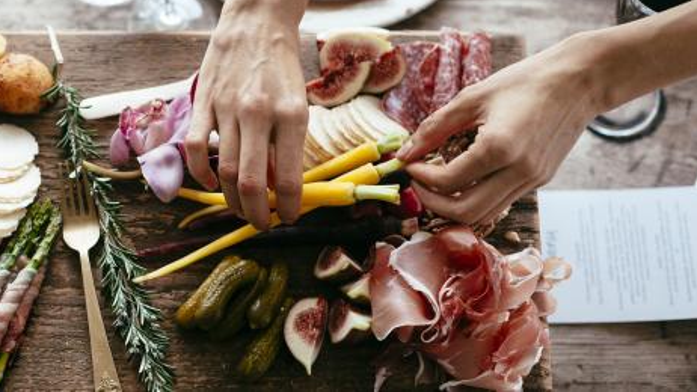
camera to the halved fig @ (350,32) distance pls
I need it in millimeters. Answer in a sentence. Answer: The halved fig @ (350,32) lies at roughly 852 mm from the camera.
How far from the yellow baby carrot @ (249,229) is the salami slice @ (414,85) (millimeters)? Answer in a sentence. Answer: The straight-line distance between the salami slice @ (414,85) and the yellow baby carrot @ (249,229) is 157 mm.
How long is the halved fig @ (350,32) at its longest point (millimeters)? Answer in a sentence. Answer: The estimated length of the halved fig @ (350,32) is 50 mm.
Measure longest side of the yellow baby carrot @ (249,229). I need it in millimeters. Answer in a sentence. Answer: The estimate for the length of the yellow baby carrot @ (249,229) is 186 mm.
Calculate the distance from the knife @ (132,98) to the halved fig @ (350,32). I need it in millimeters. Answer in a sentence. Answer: The knife @ (132,98) and the halved fig @ (350,32) are 159 mm apart.
